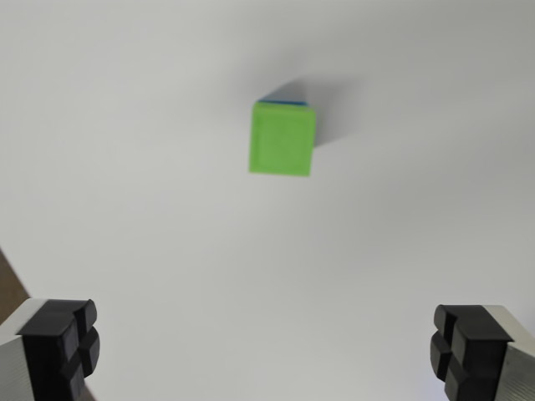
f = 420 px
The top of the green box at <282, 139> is one hundred nine millimetres above the work surface.
